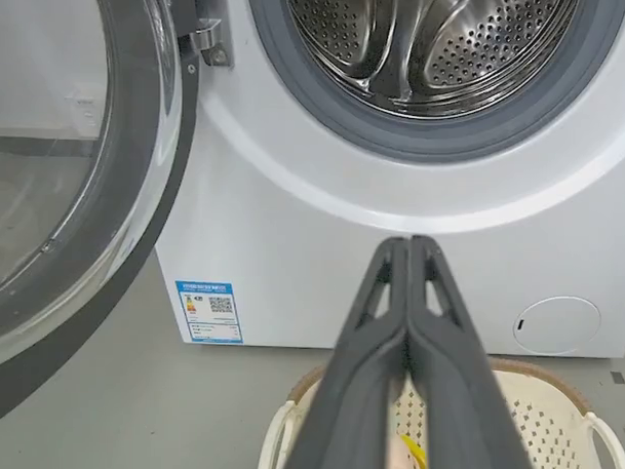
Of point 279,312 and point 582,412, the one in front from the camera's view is point 582,412.
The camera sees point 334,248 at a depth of 59cm.
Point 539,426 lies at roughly 50cm from the camera.
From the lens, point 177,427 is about 66cm away.
